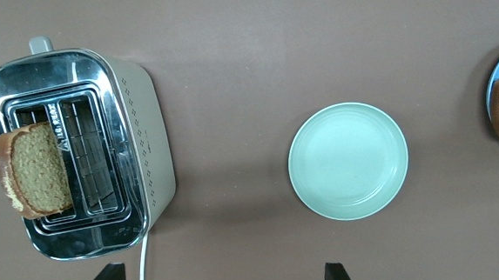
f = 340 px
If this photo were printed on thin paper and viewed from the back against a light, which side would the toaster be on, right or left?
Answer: right
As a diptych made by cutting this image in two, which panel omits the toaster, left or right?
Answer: right
